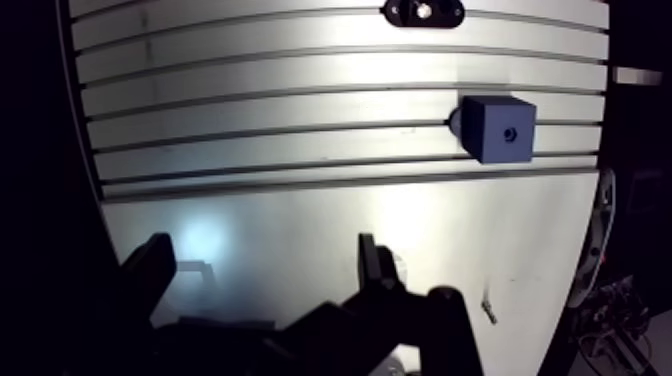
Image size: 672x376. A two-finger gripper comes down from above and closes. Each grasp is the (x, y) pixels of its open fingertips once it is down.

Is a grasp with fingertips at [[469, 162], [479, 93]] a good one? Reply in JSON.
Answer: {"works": true}

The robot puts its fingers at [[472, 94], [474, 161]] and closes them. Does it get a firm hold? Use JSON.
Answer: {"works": true}

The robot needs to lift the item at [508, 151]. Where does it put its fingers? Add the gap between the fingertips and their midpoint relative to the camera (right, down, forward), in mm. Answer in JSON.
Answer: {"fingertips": [[471, 161], [485, 94]], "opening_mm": 89, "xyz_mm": [185, -89, 455]}

